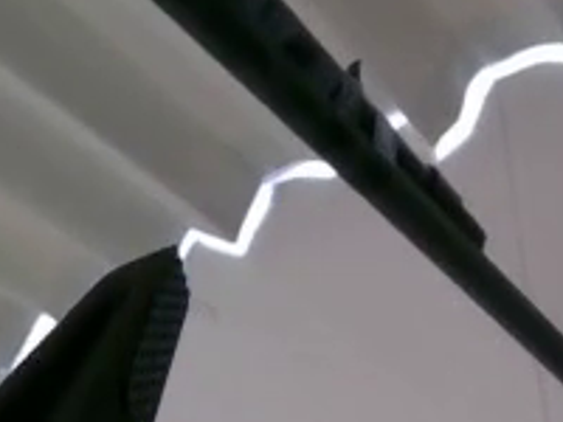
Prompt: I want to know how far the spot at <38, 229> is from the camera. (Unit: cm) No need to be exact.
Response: The spot at <38, 229> sits about 146 cm away.

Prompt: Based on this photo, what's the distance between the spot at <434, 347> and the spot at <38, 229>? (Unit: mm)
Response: My estimate is 670 mm.

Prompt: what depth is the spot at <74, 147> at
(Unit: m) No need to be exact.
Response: 1.34 m or so.

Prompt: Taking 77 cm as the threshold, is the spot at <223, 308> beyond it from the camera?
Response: yes

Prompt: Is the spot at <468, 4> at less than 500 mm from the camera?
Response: no

